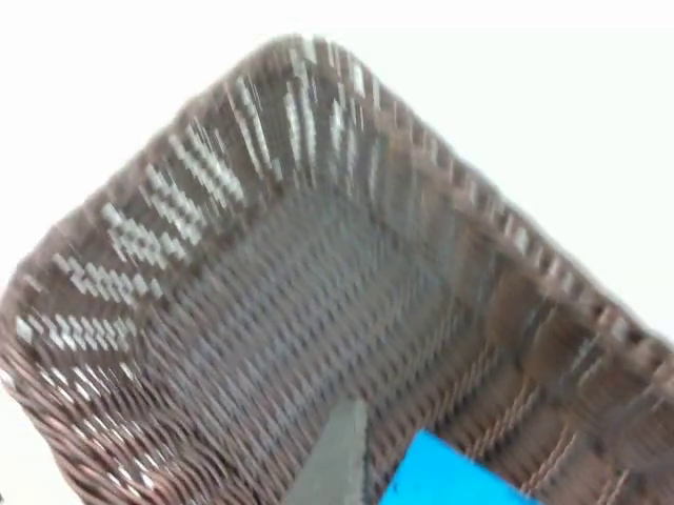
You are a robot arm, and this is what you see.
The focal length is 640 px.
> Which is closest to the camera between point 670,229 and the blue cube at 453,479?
The blue cube at 453,479.
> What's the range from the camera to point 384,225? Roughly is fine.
29 centimetres.
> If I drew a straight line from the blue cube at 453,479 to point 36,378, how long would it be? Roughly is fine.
17 centimetres.
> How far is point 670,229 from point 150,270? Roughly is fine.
24 centimetres.
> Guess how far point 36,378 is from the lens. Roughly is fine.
26 centimetres.
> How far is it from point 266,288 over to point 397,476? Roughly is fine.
11 centimetres.
